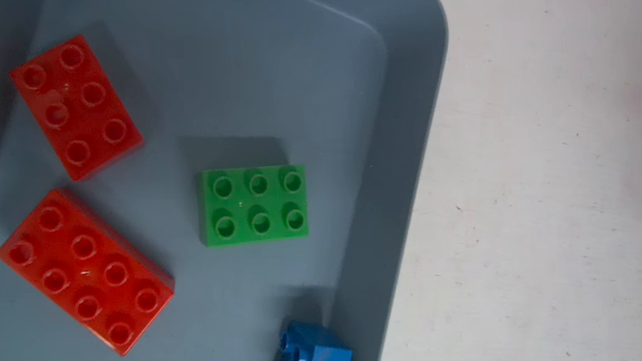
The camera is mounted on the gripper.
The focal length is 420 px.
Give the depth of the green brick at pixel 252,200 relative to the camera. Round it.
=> The camera is 19 cm from the green brick at pixel 252,200.
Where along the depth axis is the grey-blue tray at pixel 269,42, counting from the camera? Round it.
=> It's roughly 22 cm from the lens.
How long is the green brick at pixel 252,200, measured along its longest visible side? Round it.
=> I'd say 5 cm.
